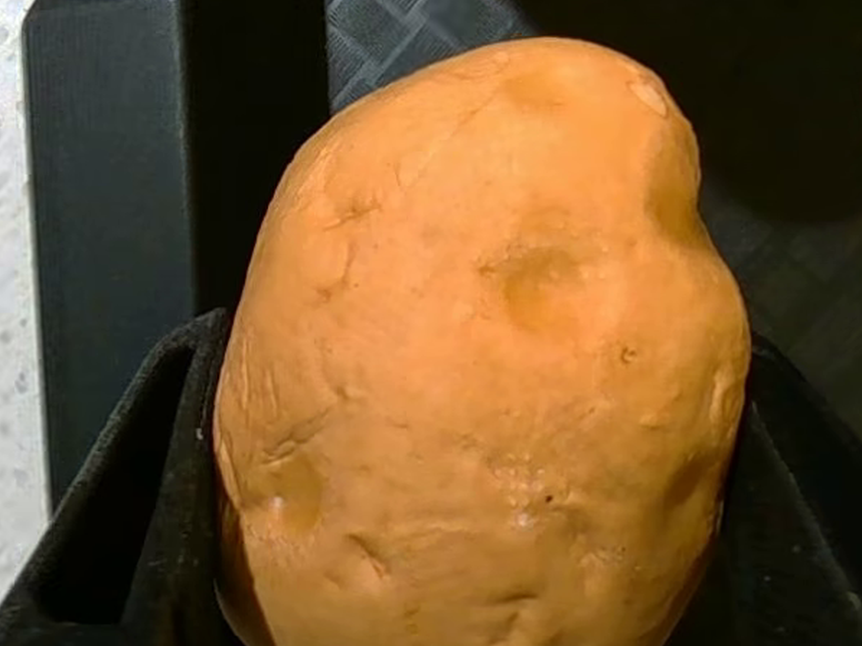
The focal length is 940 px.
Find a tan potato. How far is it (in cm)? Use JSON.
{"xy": [489, 358], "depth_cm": 8.2}
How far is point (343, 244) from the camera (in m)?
0.087
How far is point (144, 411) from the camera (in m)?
0.102
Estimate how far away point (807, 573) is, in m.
0.083
